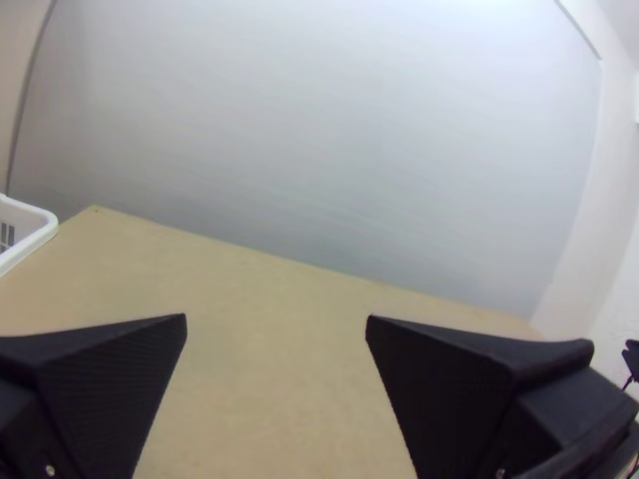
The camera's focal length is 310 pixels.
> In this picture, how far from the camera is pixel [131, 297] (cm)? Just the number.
26.2
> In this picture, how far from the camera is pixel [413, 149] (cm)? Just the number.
69.0
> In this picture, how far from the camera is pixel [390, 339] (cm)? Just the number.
9.2
